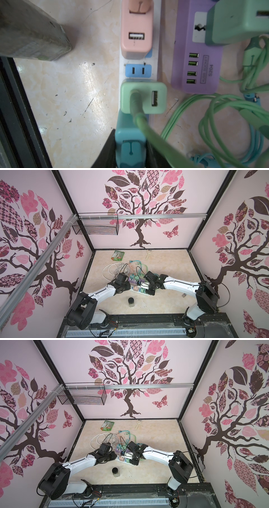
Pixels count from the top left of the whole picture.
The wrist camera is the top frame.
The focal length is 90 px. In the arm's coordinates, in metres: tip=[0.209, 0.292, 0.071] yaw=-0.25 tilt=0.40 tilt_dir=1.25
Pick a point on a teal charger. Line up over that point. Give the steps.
Teal charger: pixel (128, 130)
Going straight down, the gripper lands at: (129, 133)
Error right in the picture ≈ -0.002 m
Error up in the picture ≈ 0.015 m
Picture right, in the arm's axes = (cos(yaw), sin(yaw)) = (cos(-0.25), sin(-0.25)) = (0.969, -0.247)
Picture up, in the arm's axes = (-sin(yaw), cos(yaw)) = (0.247, 0.969)
Move = error right · picture right + error up · picture up = -0.002 · (0.969, -0.247) + 0.015 · (0.247, 0.969) = (0.002, 0.015) m
Target = tip + move = (0.209, 0.292) + (0.002, 0.015) = (0.211, 0.307) m
Distance to move = √(0.002² + 0.015²) = 0.015 m
Already lined up (within 0.02 m)? 0.015 < 0.02, so yes
